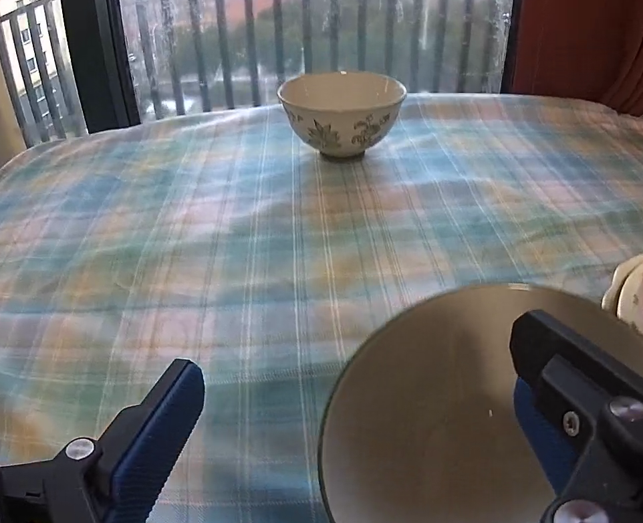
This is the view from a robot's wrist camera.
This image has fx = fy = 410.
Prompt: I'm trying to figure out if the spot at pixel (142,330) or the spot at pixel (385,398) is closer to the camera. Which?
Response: The spot at pixel (385,398).

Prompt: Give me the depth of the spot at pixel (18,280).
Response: Approx. 28.6 centimetres.

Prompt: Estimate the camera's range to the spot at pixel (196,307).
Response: Approx. 26.3 centimetres.

